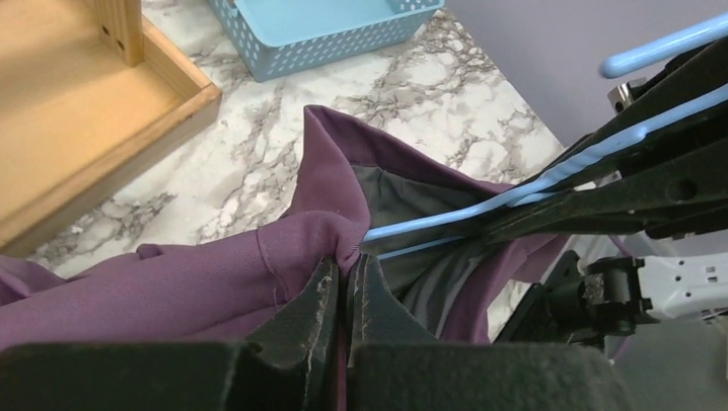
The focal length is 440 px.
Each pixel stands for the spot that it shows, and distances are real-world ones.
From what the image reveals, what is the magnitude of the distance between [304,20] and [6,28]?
327 mm

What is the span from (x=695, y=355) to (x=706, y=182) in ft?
2.473

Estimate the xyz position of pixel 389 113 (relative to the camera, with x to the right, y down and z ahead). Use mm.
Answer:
(36, -128, 613)

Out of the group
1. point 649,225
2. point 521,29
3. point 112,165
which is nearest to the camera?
point 649,225

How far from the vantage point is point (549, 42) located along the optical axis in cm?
72.1

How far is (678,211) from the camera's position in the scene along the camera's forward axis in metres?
0.175

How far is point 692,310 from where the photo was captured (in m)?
0.449

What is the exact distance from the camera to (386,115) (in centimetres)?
60.9

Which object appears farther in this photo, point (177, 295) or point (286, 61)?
point (286, 61)

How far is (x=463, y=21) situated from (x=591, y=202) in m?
0.714

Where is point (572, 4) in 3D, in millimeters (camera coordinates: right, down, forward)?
(321, -310, 665)

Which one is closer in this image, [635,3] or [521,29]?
[635,3]

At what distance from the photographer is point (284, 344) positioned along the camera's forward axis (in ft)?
0.248

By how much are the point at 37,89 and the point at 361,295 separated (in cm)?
47.5

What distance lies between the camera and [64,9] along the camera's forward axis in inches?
18.40

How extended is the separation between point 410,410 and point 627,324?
0.559 metres

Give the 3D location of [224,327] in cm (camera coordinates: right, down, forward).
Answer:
(-5.6, 4.9, 17.6)

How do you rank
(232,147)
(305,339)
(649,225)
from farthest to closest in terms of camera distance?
(232,147) > (649,225) > (305,339)

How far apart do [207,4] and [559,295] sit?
23.45 inches

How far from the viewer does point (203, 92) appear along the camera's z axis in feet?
1.469

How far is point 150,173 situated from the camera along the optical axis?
1.484 ft

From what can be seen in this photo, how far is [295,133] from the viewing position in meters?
0.539

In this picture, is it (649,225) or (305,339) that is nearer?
(305,339)
